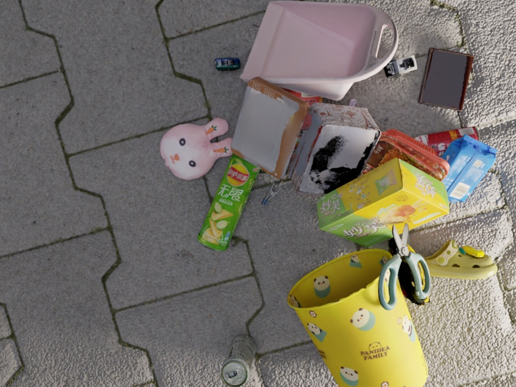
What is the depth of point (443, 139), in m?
1.159
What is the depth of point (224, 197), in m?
1.163
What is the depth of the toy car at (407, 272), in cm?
113.9
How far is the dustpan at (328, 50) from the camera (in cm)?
110.4
